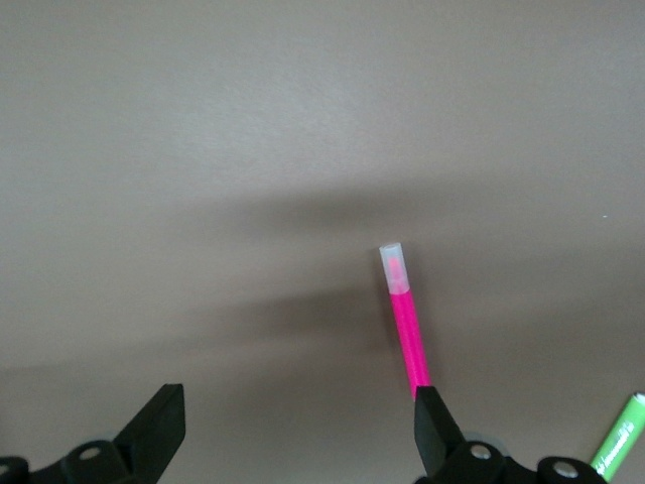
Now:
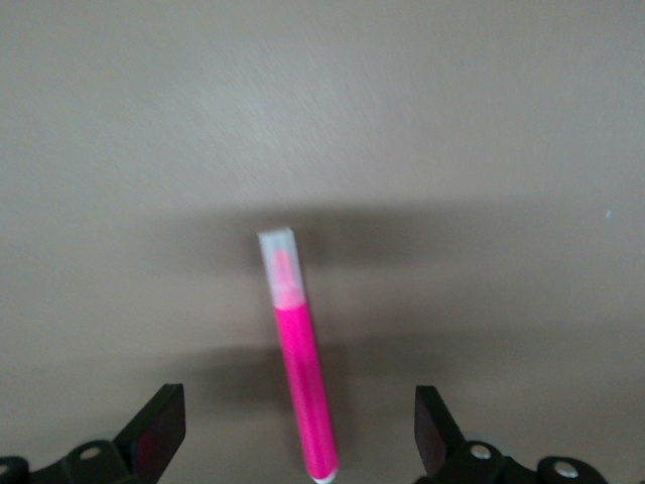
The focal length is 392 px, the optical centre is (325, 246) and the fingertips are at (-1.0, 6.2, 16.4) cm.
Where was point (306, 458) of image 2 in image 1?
[411, 378]
